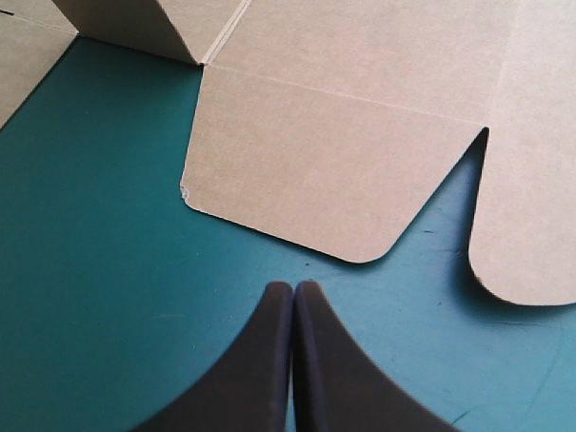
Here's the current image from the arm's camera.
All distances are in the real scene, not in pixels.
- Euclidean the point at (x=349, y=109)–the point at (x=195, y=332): 0.159 m
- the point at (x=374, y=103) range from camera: 0.291 m
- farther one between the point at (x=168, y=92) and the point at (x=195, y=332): the point at (x=168, y=92)
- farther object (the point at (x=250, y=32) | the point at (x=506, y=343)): the point at (x=250, y=32)
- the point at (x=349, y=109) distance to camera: 0.290 m
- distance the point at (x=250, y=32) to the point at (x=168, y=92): 0.073 m
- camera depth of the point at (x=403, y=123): 0.283 m
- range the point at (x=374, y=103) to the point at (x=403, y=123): 0.023 m
